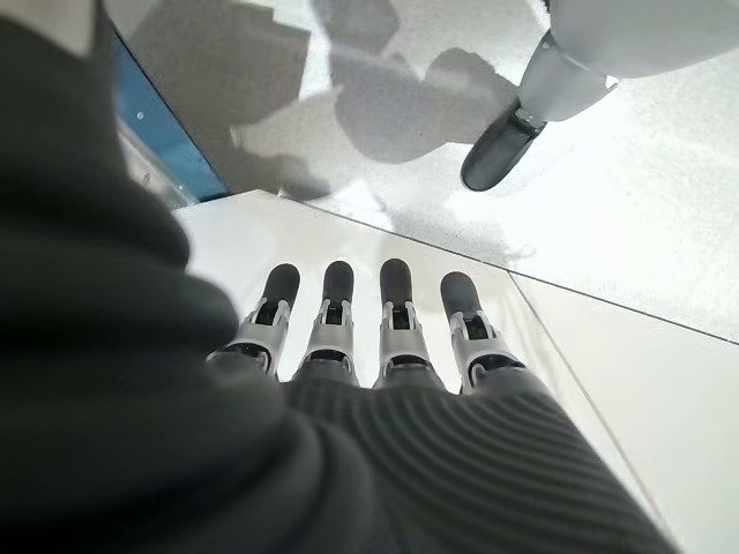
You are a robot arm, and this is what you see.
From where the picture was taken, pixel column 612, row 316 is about 17 in away.
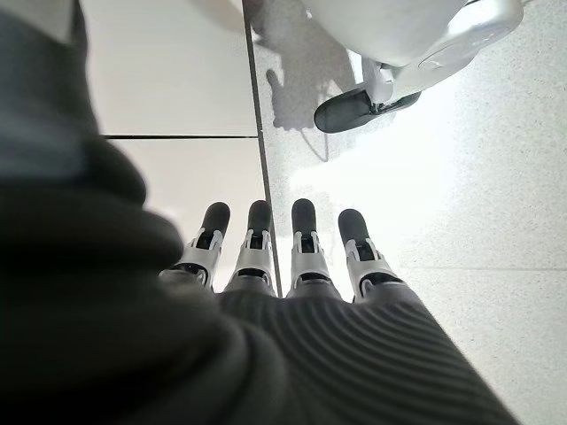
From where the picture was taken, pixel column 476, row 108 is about 18 in away.
